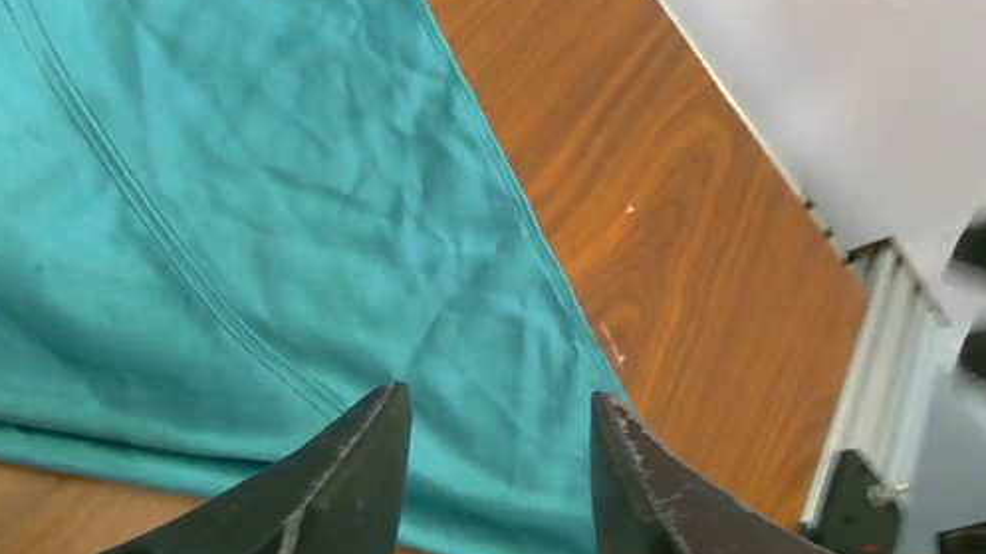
**How much farther forward along the approach axis is the cloth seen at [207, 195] than the fingertips? In cm, please. Round it. Digits only.**
14

**What lateral offset do the fingertips have to make up to be aligned with the cloth? In cm, please. Round it. Digits only. Positive means right.**
-12

